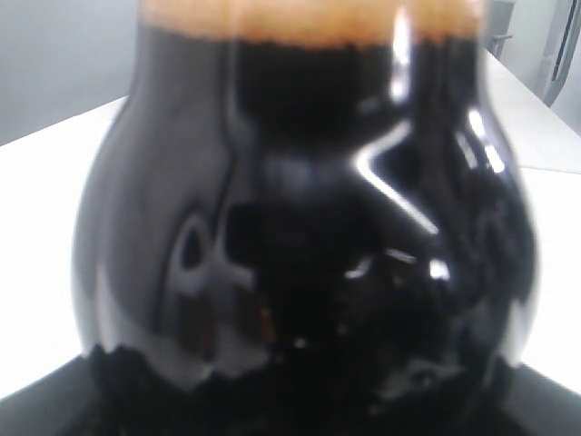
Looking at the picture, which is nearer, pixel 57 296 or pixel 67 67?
pixel 57 296

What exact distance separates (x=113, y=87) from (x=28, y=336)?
1025 mm

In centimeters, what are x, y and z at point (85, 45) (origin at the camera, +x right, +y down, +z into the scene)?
(-47.2, -35.3, 104.8)

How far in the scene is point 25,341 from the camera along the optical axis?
25.2cm

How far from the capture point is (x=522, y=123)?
630 millimetres

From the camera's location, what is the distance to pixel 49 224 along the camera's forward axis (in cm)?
35.8

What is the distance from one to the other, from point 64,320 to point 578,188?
452 mm

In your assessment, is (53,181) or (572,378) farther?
(53,181)

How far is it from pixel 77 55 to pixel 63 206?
30.96 inches

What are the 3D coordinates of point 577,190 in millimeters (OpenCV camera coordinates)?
(276, -7, 431)

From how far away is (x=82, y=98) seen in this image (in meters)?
1.072

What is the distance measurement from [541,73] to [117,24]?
1807mm

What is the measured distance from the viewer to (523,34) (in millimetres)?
2495

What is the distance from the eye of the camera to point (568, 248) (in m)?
0.344

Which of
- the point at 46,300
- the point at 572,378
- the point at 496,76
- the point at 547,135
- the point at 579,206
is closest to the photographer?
the point at 572,378

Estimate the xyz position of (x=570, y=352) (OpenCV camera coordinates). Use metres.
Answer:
(0.156, 0.086, 0.251)

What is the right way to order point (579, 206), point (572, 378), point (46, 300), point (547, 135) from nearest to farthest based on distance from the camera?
point (572, 378), point (46, 300), point (579, 206), point (547, 135)

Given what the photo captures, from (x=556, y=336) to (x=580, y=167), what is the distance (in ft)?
0.977

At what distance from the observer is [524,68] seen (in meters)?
2.442

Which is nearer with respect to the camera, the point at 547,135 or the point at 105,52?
the point at 547,135

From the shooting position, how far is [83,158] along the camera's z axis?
477 millimetres

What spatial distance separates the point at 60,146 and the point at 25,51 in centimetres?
53.4

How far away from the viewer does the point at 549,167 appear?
1.592 ft
